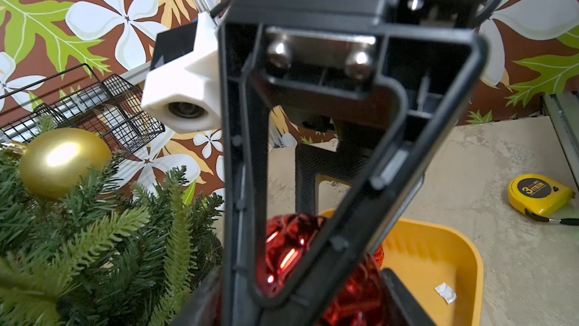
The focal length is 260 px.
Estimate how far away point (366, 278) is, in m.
0.081
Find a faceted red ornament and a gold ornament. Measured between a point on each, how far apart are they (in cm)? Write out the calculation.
Faceted red ornament: at (363, 318), depth ≈ 7.7 cm
Gold ornament: at (58, 158), depth ≈ 19.3 cm
Offset across the image ≈ 20.6 cm
Depth offset = 19.3 - 7.7 = 11.6 cm
Distance = sqrt(offset across the image^2 + depth offset^2) = sqrt(20.6^2 + 11.6^2) = 23.6 cm
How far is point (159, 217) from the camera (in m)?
0.224
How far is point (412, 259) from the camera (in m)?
0.362
